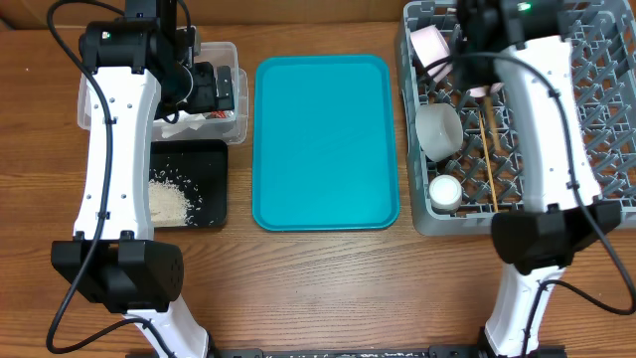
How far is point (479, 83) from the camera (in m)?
0.650
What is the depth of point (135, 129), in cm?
45.8
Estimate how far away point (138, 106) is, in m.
0.463
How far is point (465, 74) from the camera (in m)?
0.650
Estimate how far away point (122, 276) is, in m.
0.477
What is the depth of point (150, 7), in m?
0.538
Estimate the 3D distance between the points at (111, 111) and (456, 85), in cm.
45.7
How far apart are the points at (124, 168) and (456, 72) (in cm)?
46.4
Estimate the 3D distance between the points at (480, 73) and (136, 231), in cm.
47.9
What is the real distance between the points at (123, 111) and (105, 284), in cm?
18.2
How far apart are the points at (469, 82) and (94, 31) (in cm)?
48.3
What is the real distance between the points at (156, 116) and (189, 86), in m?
0.100
